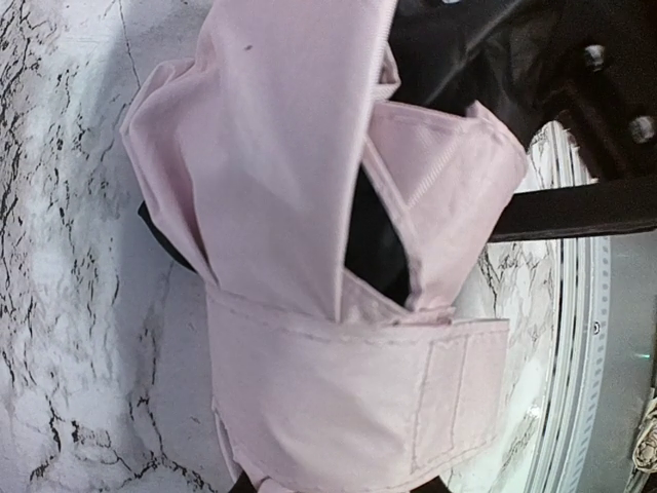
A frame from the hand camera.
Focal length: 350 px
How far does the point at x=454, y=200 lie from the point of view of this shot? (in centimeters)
about 4.4 centimetres
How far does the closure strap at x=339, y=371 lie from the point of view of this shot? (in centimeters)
about 4.6 centimetres
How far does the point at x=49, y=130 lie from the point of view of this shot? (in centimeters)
about 7.0 centimetres
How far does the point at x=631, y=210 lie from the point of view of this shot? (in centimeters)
about 5.4 centimetres
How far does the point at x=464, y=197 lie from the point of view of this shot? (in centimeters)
about 4.5 centimetres
